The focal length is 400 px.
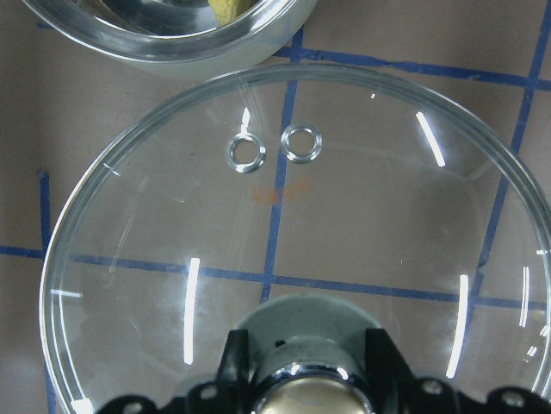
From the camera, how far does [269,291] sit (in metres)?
0.45

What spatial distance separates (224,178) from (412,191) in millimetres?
197

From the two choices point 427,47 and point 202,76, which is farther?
point 427,47

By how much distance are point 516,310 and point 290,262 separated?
0.25m

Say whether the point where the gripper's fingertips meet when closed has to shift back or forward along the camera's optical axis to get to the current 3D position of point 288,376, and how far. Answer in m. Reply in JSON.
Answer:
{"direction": "back", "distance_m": 0.031}

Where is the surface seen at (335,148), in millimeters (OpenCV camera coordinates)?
(56, -57, 405)

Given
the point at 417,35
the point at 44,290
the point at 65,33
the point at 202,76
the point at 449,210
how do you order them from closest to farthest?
the point at 44,290
the point at 65,33
the point at 202,76
the point at 417,35
the point at 449,210

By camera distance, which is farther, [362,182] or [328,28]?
[362,182]

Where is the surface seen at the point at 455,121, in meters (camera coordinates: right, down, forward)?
(0.091, -0.043, 0.207)

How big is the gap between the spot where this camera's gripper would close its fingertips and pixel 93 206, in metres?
0.13

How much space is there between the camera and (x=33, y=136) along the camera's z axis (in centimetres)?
40.4

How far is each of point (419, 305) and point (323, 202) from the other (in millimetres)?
164

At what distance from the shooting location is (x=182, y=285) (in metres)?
0.41

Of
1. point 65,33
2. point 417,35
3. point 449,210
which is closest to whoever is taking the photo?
point 65,33

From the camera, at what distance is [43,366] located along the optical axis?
1.540 ft

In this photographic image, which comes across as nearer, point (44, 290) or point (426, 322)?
point (44, 290)

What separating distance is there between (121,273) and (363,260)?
0.25m

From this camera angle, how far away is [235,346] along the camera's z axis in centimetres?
14.1

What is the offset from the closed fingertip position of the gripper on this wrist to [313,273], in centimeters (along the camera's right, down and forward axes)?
(2.6, 1.7, 28.4)

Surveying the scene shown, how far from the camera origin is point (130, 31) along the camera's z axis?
26.8 centimetres

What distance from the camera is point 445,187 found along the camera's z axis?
41.6 cm

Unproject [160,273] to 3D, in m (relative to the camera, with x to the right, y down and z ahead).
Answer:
(-0.124, 0.071, 0.410)

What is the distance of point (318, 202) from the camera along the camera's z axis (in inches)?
16.64

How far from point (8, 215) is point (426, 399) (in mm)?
462

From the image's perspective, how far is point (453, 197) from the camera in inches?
16.57

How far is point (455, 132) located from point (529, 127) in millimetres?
254

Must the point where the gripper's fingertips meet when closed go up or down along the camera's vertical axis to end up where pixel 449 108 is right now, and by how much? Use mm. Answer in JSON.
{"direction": "up", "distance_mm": 109}
